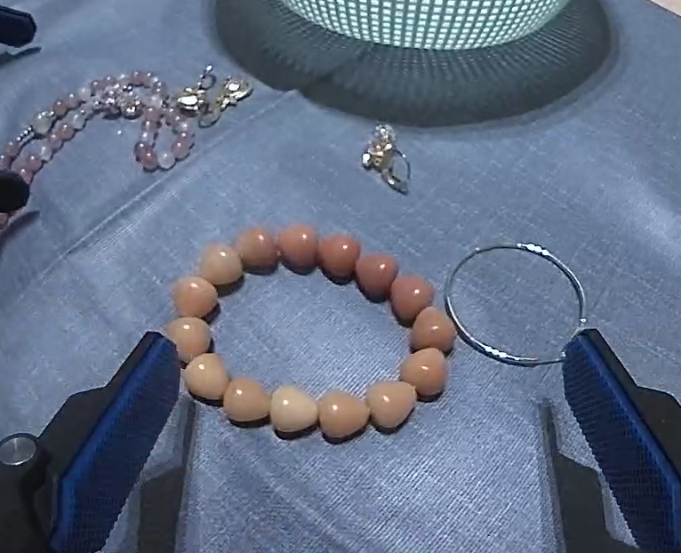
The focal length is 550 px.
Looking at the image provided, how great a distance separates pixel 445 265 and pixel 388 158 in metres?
0.047

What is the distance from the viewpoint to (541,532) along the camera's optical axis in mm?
119

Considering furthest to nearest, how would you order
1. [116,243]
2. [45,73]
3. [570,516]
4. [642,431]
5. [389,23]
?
1. [45,73]
2. [389,23]
3. [116,243]
4. [570,516]
5. [642,431]

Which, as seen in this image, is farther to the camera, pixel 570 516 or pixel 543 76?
pixel 543 76

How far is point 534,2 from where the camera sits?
0.183 meters

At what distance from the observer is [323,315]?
0.508 feet

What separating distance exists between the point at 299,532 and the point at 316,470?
0.017m

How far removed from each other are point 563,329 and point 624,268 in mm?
34

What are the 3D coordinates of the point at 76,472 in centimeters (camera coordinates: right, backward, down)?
(-3.9, -7.1, 3.0)

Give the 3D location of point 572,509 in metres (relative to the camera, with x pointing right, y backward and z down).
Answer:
(0.057, -0.121, 0.061)

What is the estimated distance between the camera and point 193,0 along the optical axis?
252 mm

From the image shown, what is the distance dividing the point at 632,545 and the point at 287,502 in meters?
0.088

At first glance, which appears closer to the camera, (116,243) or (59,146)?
(116,243)

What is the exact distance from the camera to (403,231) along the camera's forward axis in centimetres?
17.1

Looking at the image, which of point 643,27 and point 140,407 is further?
point 643,27

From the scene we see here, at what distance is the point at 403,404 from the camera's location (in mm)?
131

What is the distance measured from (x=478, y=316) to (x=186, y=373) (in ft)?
0.270

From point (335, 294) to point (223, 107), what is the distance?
0.095 meters

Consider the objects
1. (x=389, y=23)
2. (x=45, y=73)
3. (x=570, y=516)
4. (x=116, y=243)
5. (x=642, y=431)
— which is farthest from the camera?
(x=45, y=73)

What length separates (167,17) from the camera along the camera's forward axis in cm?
24.4

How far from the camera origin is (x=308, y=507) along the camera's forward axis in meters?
0.126

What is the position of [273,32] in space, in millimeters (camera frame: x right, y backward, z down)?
(-32, -230, -110)

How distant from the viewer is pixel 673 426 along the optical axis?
75mm
